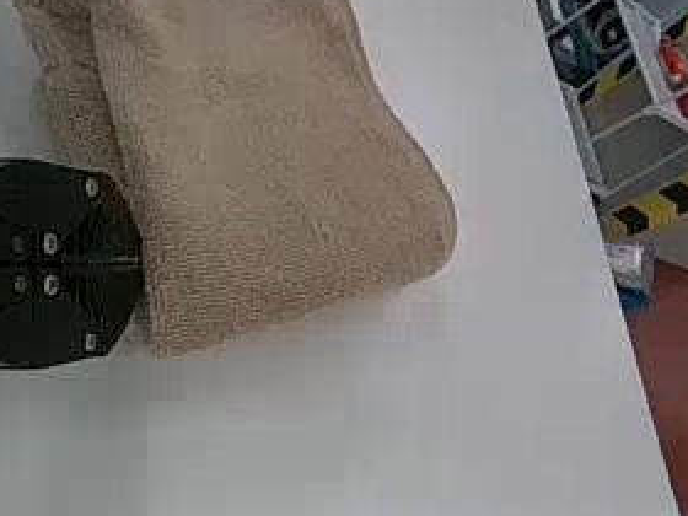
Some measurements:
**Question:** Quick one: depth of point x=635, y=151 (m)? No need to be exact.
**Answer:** 2.1

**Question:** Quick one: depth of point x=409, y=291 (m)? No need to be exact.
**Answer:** 0.3

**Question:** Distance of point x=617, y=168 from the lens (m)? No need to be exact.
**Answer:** 2.2

